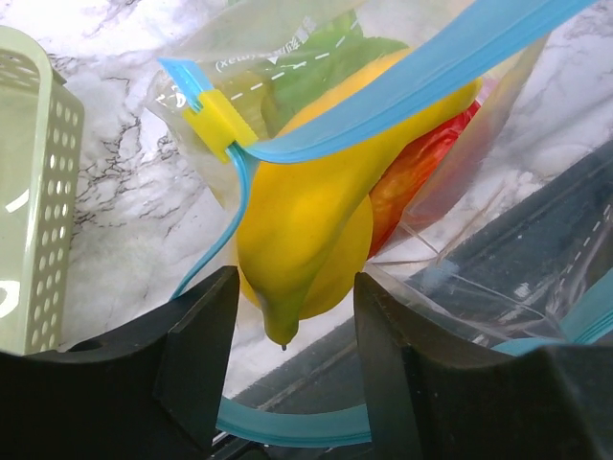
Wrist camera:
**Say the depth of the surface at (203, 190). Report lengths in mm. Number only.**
287

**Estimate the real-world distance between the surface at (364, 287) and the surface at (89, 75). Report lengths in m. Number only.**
0.252

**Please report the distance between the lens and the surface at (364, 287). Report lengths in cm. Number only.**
12.6

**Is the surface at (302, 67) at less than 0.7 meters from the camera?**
Yes.

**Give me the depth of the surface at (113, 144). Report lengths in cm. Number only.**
26.8

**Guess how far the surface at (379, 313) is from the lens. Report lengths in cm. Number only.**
9.9

